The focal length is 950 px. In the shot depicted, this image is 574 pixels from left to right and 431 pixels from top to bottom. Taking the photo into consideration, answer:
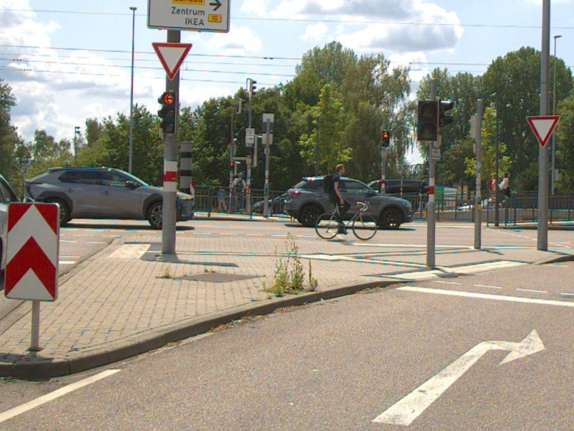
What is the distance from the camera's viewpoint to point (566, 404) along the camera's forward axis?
6.96 metres

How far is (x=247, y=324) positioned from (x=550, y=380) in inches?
147

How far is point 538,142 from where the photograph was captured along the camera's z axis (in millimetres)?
22878

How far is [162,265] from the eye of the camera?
16154 millimetres

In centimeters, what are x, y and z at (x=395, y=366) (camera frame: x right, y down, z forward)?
(96, 126, 835)

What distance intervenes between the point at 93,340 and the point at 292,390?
2.30 meters

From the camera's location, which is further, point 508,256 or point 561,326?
point 508,256

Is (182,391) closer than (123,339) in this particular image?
Yes

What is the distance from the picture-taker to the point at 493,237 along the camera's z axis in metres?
28.0

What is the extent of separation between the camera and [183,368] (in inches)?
317

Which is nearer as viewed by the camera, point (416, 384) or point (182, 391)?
point (182, 391)

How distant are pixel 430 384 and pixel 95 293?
551cm

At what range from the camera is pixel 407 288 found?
47.7ft

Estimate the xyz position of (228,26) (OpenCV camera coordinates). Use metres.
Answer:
(-1.20, -3.71, 19.74)

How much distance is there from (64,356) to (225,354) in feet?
4.68

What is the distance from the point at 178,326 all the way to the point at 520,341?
3.54 m

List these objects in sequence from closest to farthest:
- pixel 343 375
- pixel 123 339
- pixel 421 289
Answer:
1. pixel 343 375
2. pixel 123 339
3. pixel 421 289

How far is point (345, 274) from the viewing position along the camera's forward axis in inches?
657

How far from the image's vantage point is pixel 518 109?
22.8 metres

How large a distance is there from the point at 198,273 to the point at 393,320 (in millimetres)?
4552

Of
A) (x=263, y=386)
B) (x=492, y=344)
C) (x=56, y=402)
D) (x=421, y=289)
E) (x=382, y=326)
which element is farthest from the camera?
(x=421, y=289)

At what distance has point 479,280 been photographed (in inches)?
634

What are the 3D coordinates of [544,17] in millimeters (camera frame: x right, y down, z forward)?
(6275, -4597, 22697)
